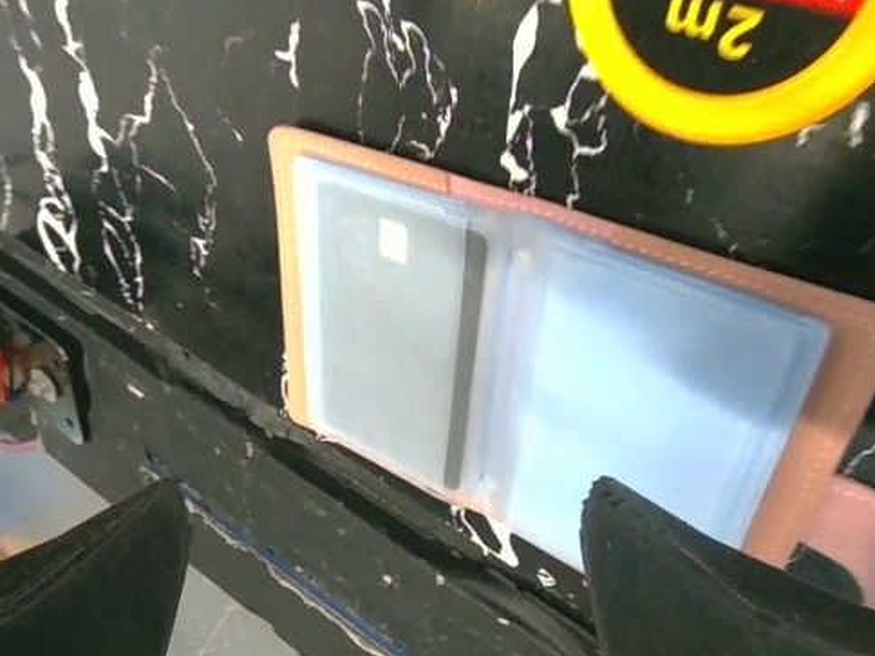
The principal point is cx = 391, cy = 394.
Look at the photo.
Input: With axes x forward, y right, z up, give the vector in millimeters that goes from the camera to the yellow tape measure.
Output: 122, 54, 55
